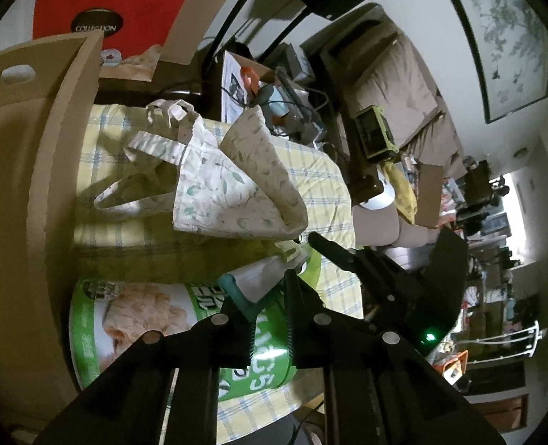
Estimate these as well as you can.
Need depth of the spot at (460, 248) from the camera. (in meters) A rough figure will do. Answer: 0.11 m.
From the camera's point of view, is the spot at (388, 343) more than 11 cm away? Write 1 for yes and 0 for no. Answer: 0
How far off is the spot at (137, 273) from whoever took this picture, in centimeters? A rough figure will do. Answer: 17 cm.
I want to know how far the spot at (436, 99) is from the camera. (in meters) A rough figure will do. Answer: 0.90 m.
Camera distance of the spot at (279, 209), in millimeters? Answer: 180 mm.
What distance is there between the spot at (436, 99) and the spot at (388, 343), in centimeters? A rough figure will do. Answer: 145 cm.
